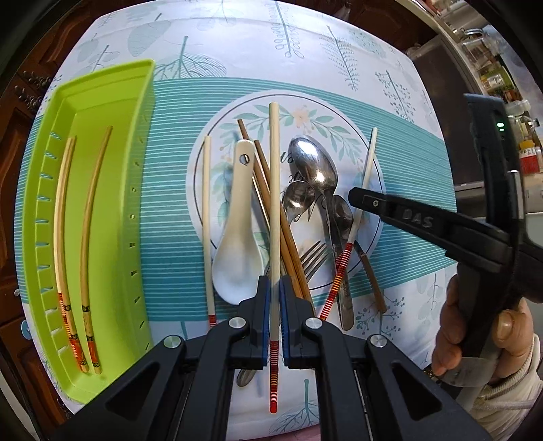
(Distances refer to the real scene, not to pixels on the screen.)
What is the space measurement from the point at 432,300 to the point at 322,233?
0.238m

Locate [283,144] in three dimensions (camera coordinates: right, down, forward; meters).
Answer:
(0.012, -0.079, 0.180)

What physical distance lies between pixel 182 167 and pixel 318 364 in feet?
0.541

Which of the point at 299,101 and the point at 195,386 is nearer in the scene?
the point at 195,386

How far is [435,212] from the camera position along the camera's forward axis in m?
0.079

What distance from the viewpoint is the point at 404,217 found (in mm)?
97

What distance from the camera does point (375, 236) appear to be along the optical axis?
20.5 cm

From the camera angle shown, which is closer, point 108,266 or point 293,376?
point 108,266

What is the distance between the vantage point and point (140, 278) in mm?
141

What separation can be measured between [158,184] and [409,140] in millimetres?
318

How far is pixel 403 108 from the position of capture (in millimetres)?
235

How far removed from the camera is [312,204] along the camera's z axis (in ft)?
0.608

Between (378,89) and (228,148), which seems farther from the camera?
(378,89)

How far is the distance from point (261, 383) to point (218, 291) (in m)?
0.111

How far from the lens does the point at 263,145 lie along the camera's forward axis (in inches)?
6.88

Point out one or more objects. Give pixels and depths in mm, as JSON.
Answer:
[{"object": "pale chopstick", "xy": [274, 189], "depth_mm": 117}, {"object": "white ceramic spoon", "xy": [235, 244], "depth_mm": 160}, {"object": "green tray", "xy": [98, 189], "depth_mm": 133}, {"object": "fork", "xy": [313, 257], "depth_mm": 184}]

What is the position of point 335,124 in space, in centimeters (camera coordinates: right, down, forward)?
(7.0, -11.3, 19.6)

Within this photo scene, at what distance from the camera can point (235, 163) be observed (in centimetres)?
13.5
